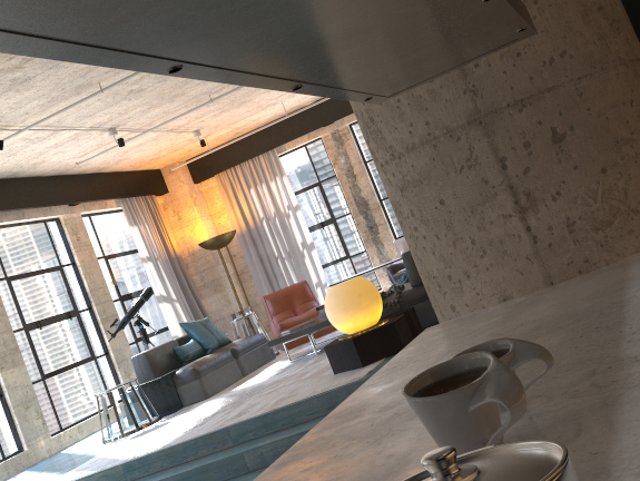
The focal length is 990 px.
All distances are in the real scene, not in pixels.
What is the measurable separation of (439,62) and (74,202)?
35.0 feet

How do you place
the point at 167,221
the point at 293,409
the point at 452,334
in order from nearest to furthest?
the point at 452,334 → the point at 293,409 → the point at 167,221

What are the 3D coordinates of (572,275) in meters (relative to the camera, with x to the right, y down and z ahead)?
(0.82, 0.11, 3.26)

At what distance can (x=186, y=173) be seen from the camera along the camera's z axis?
15.6 meters

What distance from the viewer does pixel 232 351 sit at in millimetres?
11215

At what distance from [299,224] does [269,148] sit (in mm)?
1264

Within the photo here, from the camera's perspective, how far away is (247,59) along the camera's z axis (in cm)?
186

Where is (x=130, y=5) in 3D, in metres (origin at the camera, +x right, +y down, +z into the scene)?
(-0.25, -0.31, 1.29)

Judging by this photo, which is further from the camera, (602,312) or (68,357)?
(68,357)

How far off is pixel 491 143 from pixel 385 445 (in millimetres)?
1722

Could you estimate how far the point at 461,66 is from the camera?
9.94ft

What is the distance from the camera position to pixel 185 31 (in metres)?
1.51

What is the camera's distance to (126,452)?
323 inches

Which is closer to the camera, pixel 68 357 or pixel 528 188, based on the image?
pixel 528 188

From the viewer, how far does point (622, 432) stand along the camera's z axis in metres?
1.29

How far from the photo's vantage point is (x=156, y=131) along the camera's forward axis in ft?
40.5

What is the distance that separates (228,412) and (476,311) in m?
5.05

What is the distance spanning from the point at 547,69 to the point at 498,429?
6.97 feet

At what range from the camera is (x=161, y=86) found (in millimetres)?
10257

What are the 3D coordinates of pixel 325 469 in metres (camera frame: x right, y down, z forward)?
(0.01, 0.41, 1.79)

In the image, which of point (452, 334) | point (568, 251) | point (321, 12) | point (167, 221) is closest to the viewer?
point (321, 12)

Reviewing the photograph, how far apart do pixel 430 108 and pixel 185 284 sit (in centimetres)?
1174
